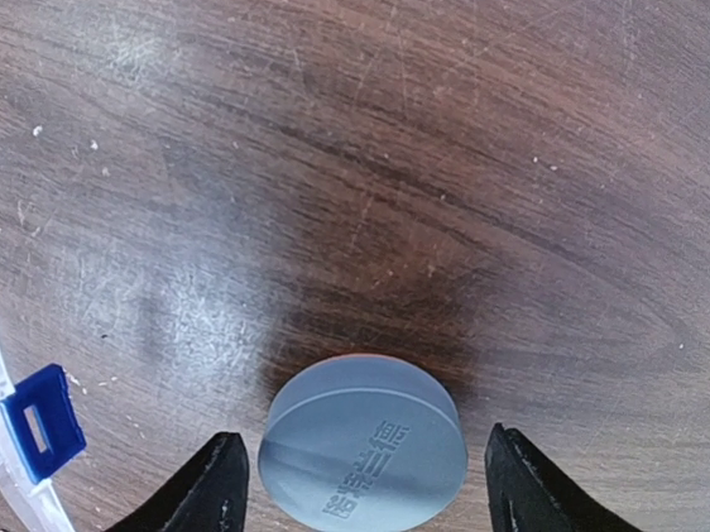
[request] Is the blue latch positioned on the right of my jaws? Return a boolean.
[reply] false
[request] Approaching the blue latch: gripper up or down in frame?
[reply] up
[request] With the grey bottle cap seen at x=363, y=453 as reference, answer right or left: where is the blue latch in the image?
[reply] left
